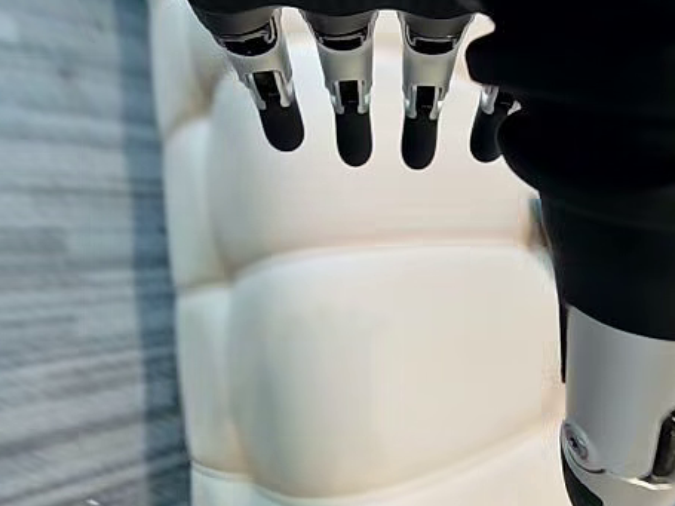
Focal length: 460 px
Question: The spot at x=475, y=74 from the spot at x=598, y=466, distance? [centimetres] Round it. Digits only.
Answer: 7

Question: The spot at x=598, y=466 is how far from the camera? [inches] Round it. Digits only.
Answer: 3

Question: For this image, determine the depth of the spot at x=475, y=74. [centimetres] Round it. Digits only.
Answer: 7

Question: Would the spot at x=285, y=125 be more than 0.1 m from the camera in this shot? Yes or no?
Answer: yes

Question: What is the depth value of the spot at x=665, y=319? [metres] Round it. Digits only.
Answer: 0.06

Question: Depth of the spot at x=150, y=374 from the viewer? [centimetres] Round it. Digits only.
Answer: 61

